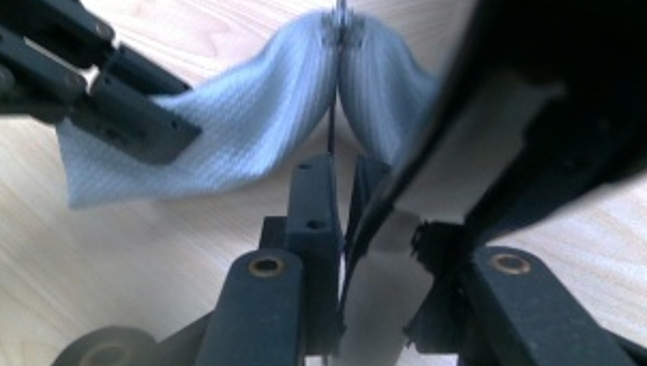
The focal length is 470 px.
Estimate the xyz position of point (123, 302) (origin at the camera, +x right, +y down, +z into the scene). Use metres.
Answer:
(-0.083, 0.050, 0.193)

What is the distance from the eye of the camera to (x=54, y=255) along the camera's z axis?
211 millimetres

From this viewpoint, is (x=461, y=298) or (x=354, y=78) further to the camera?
(x=354, y=78)

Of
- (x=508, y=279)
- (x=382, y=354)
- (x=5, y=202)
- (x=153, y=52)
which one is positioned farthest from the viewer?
(x=153, y=52)

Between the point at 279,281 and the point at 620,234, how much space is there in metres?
0.167

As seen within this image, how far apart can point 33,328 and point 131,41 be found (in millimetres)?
182

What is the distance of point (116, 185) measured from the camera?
0.605 feet

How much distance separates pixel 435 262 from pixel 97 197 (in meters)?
0.155

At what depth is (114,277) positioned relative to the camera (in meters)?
0.201

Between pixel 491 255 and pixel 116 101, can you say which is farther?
pixel 116 101

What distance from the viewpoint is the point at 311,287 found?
7.7 cm

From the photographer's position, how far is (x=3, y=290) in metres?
0.205

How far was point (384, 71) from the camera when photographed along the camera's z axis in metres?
0.169

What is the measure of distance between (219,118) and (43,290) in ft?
0.366

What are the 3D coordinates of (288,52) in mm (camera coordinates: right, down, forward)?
(-14, -50, 178)

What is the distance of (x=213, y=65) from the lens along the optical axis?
27.0 cm

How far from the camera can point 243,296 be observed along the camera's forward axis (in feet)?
0.214

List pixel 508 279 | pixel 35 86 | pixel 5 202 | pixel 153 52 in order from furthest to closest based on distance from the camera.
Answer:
pixel 153 52 → pixel 5 202 → pixel 35 86 → pixel 508 279

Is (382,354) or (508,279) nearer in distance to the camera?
(508,279)

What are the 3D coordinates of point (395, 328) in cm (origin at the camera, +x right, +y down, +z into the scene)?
(1.3, 2.7, 8.7)

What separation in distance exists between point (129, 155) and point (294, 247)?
12.4cm

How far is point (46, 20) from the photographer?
6.25 inches

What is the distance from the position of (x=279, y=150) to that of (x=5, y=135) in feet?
0.599
